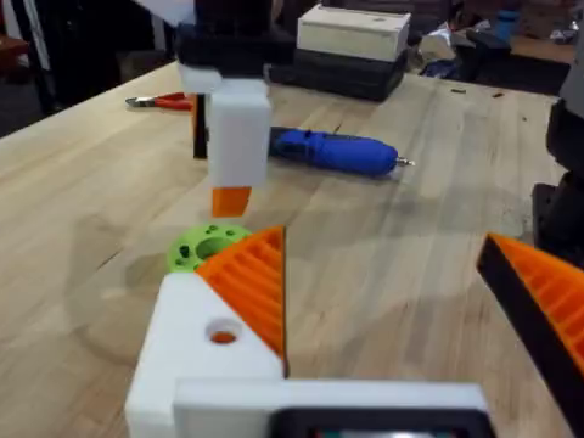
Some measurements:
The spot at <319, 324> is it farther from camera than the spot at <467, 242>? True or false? False
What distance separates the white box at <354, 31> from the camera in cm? 79.2 cm
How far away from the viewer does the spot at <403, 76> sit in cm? 88.9 cm
